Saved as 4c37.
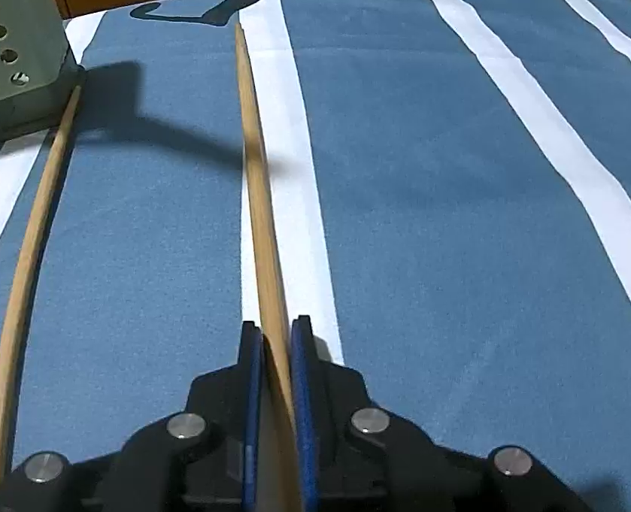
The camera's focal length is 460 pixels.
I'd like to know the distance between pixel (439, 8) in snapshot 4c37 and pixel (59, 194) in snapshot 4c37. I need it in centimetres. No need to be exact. 26
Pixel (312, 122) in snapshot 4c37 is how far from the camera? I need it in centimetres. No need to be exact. 20
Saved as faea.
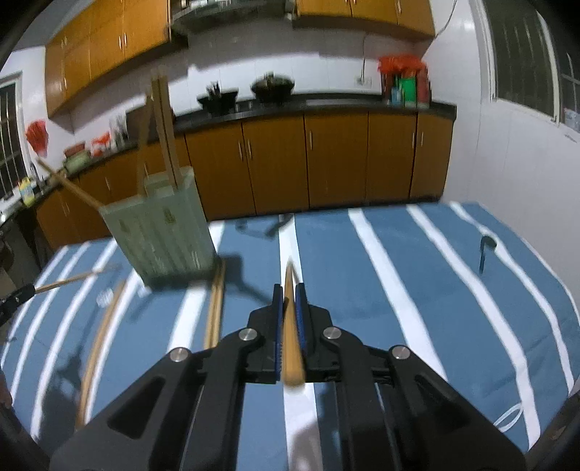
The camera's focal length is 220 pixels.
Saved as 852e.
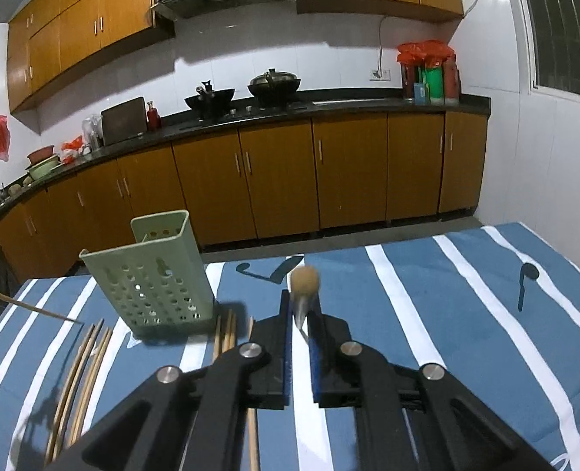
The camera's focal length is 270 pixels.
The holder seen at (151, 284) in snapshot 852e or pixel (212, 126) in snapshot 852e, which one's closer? holder seen at (151, 284) in snapshot 852e
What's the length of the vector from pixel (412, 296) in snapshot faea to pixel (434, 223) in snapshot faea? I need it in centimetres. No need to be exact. 20
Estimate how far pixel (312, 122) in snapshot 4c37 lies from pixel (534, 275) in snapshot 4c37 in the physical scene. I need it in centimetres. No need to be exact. 11
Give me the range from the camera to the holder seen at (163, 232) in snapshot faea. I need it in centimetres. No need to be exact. 24
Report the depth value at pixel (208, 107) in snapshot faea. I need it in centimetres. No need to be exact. 132
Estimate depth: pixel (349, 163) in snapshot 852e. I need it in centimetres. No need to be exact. 141
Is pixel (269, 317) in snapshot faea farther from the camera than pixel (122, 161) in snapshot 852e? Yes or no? No
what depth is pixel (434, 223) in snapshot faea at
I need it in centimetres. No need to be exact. 37
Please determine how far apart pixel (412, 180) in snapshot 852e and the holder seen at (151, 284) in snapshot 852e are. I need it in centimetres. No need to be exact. 156
